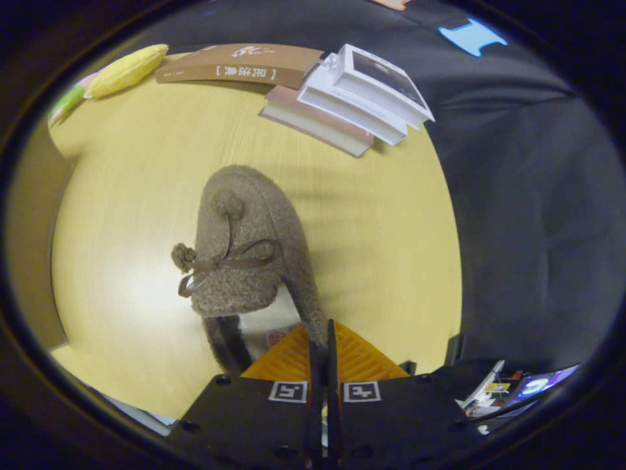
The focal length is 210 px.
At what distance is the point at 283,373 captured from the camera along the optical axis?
0.078m

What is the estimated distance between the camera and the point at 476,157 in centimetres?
61.2

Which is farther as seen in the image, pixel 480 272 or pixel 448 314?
pixel 480 272

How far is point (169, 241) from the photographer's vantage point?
17.4cm

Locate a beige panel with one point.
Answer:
[29,230]

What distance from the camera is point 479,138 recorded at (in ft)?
1.897

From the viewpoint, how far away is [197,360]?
150mm

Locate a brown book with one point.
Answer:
[238,65]

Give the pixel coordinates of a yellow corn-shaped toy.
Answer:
(124, 71)

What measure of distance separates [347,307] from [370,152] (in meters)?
0.271

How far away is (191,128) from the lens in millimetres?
208

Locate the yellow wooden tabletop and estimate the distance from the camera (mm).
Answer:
(375, 260), 264 mm

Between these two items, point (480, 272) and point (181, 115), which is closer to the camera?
point (181, 115)

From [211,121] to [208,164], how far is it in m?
0.085

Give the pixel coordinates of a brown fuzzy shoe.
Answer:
[251,248]

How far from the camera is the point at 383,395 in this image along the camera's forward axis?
0.051 meters

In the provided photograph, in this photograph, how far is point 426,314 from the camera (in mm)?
279

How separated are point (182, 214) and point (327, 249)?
0.163 m

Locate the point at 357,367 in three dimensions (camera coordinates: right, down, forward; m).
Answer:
(0.019, 0.070, 0.079)

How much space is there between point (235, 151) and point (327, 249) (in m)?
0.173

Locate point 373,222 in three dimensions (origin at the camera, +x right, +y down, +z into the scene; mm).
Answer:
(81, -19, 279)

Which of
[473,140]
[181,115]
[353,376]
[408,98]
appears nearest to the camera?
[353,376]
